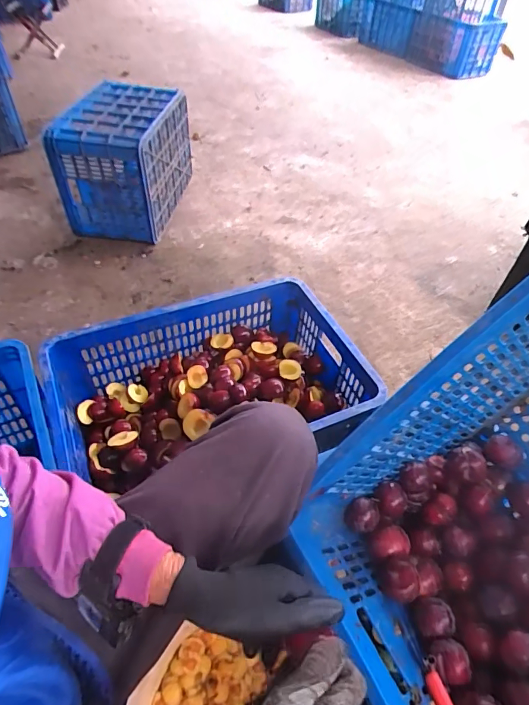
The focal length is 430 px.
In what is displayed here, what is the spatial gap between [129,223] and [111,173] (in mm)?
170

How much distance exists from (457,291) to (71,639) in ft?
4.540

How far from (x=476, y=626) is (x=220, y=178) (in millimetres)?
1835

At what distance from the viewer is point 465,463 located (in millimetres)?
623

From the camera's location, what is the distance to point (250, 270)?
147.3cm

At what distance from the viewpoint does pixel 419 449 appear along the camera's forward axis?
64.1cm

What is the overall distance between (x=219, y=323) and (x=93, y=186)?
2.555 feet

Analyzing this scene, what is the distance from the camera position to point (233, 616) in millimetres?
345

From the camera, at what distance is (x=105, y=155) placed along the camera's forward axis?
132.5cm

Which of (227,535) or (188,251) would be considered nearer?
(227,535)

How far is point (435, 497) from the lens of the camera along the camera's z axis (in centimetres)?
64.6

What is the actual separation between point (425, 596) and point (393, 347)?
759 mm

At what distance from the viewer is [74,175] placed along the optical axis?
138.9 cm

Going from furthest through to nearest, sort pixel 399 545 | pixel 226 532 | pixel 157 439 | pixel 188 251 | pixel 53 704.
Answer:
pixel 188 251, pixel 157 439, pixel 399 545, pixel 226 532, pixel 53 704

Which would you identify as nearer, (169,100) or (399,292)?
(399,292)

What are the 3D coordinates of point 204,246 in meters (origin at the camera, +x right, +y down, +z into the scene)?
(-0.212, -0.374, 1.519)

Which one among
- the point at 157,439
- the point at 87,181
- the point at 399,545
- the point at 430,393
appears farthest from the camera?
the point at 87,181

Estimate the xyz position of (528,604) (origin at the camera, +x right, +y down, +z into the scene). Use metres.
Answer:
(0.320, 0.305, 0.519)

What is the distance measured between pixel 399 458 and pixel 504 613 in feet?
0.718

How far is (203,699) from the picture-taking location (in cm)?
58.0

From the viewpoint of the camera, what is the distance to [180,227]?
64.31 inches

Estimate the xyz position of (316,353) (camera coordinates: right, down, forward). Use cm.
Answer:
(11.3, 0.2, 92.7)

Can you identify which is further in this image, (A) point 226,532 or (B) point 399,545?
(B) point 399,545
